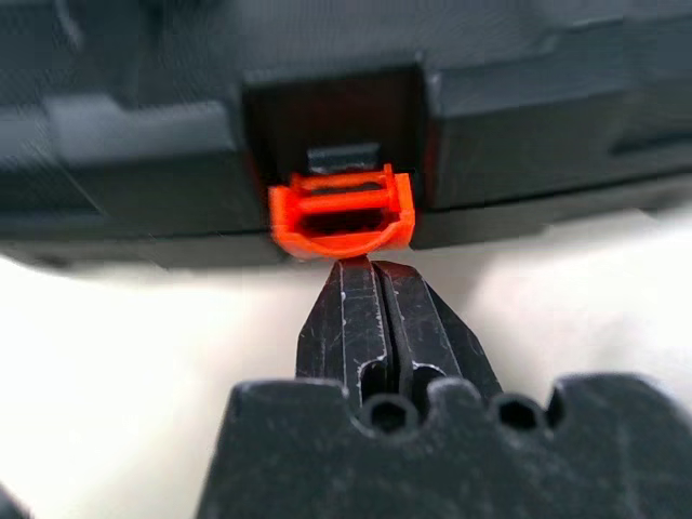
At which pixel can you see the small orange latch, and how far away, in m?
(341, 211), 0.082 m

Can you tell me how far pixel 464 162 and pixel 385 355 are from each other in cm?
3.6

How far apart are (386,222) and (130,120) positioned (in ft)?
0.16

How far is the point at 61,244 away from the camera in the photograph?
90 mm

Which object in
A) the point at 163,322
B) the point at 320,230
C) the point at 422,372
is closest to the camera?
the point at 422,372

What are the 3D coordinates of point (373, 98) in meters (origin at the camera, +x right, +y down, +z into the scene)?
(0.005, -0.026, 0.070)

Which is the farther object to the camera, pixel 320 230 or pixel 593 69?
pixel 320 230

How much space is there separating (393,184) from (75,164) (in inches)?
2.15

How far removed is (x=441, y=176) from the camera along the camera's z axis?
77 millimetres

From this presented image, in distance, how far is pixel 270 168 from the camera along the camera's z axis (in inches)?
3.12

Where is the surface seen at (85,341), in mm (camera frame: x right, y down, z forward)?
(-72, 24, 120)

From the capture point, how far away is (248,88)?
6.8 centimetres

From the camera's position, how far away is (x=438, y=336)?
66 millimetres

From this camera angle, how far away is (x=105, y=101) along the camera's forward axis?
0.234 ft

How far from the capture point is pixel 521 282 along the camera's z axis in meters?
0.12

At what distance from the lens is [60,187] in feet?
0.24

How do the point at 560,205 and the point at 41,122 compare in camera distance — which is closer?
the point at 41,122

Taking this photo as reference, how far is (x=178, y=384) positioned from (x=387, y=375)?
0.232 feet
